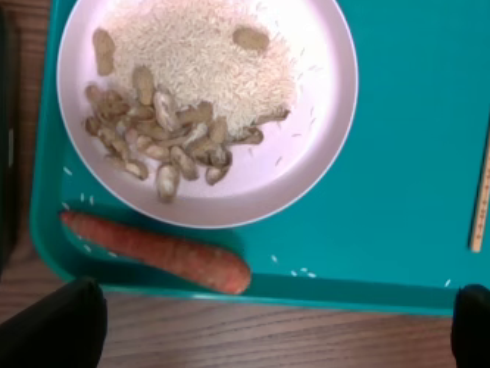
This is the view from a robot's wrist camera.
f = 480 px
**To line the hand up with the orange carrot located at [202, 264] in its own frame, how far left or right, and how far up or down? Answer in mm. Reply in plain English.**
Shift 49 mm left and 135 mm down.

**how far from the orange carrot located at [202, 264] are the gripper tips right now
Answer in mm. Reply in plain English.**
Close to 218 mm.

